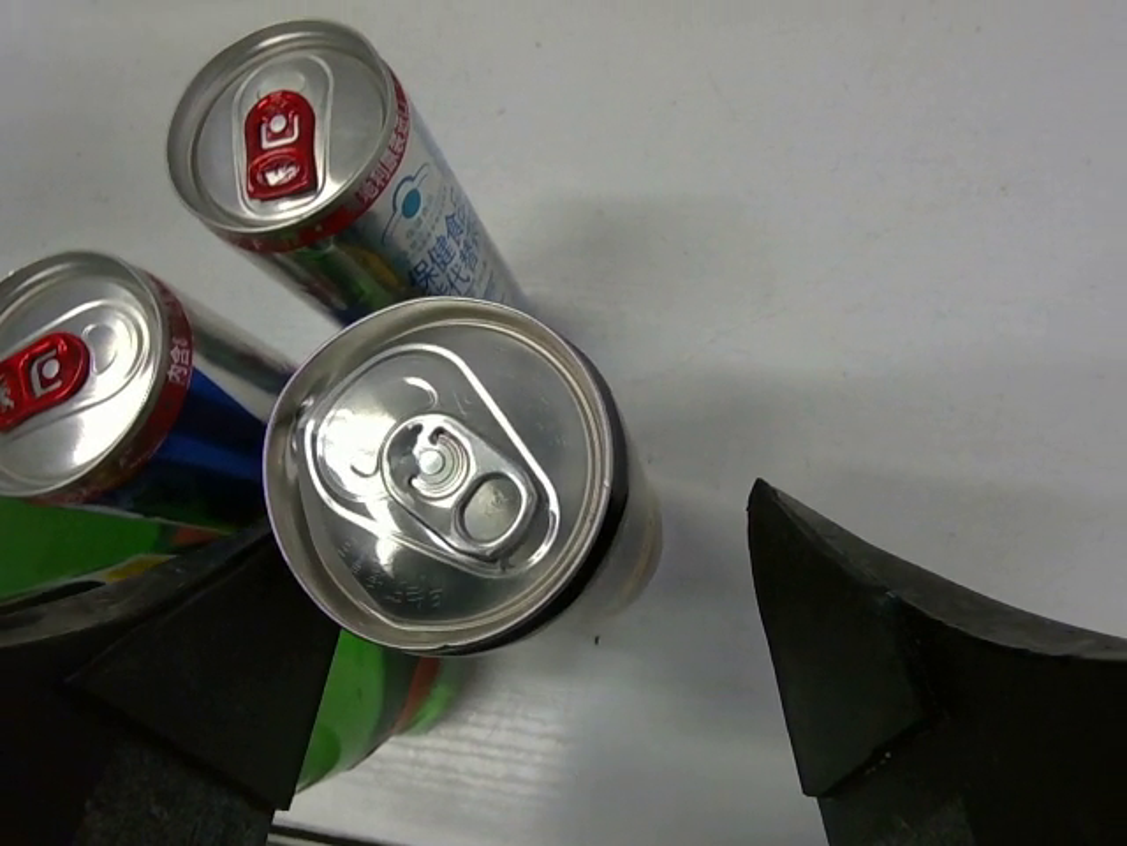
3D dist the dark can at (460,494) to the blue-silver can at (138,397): 3.0 inches
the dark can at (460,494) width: 2.1 inches
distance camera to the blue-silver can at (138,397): 5.2 inches
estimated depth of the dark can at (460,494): 3.9 inches
